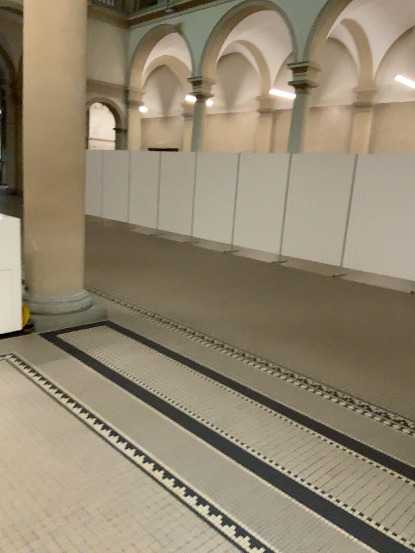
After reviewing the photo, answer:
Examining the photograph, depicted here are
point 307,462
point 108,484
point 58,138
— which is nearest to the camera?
point 108,484

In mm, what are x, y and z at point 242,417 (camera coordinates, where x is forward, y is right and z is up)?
(2887, 210, -887)

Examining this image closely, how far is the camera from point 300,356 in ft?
13.0

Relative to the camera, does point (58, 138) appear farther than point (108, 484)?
Yes

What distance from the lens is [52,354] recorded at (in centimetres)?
361

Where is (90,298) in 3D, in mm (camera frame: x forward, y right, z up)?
(4707, -1197, -237)

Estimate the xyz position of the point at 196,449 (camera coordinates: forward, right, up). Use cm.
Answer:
(250, -6, -94)

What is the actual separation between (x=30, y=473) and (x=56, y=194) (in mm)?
2537

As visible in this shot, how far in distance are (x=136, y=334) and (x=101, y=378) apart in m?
0.95

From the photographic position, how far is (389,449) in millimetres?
2613

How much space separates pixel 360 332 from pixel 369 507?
2651mm

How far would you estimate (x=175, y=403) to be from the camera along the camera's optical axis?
9.75ft

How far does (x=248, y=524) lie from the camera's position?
1980 millimetres

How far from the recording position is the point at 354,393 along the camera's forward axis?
3312 millimetres

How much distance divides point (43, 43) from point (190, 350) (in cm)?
283

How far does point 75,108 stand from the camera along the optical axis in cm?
397

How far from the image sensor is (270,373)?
3586mm

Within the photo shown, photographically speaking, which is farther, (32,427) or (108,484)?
(32,427)

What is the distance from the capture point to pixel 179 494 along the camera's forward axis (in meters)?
2.14

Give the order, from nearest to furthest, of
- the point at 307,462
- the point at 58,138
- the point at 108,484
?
the point at 108,484
the point at 307,462
the point at 58,138

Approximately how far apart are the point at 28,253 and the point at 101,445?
224cm

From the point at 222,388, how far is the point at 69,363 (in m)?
1.17
